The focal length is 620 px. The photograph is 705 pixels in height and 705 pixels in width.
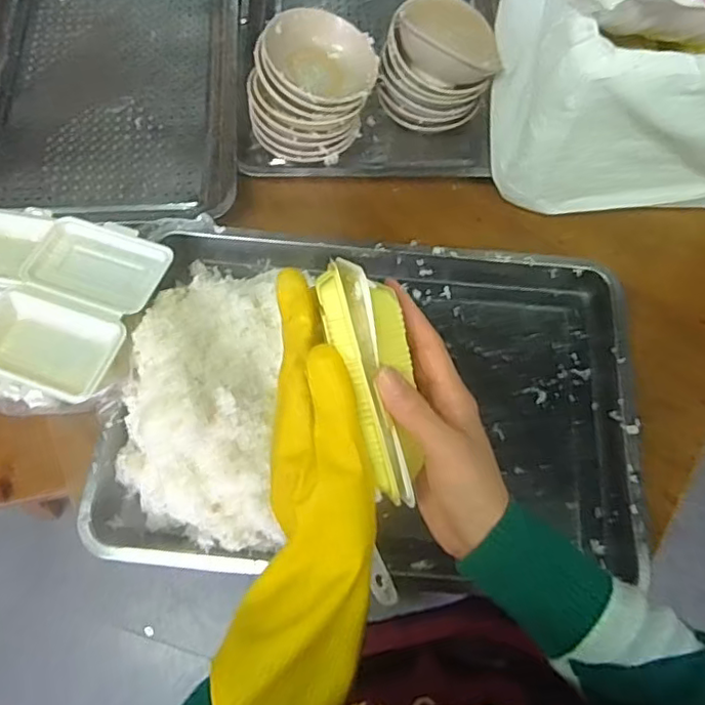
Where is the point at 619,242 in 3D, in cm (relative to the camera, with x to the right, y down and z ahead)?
(36.6, -15.4, 85.7)

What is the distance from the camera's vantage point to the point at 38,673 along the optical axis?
1.47 metres

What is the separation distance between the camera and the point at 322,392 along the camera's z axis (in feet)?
1.22

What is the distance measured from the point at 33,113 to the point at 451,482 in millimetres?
847

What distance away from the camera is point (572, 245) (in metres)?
0.86

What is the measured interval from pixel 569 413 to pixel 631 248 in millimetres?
257

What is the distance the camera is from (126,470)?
707 mm

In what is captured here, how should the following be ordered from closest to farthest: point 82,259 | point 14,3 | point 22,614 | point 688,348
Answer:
point 82,259
point 688,348
point 14,3
point 22,614

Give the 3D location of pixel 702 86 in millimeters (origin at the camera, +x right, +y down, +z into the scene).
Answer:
(363, -278, 634)

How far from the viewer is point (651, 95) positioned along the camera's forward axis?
637mm

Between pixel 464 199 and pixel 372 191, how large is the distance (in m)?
0.13

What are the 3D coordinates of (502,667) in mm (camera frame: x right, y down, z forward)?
(110, 230, 490)

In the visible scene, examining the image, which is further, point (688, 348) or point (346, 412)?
point (688, 348)

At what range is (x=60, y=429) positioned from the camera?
1.13 meters

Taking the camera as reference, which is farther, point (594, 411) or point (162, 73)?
point (162, 73)

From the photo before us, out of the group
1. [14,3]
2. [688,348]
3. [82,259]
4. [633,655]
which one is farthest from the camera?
[14,3]

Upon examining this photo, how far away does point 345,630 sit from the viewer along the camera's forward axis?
0.38 m

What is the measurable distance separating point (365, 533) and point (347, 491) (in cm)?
2.8

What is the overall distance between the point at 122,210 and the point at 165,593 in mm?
1034

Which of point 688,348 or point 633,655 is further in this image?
point 688,348

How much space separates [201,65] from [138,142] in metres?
0.16

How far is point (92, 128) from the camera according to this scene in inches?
34.55

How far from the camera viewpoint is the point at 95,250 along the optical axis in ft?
2.44
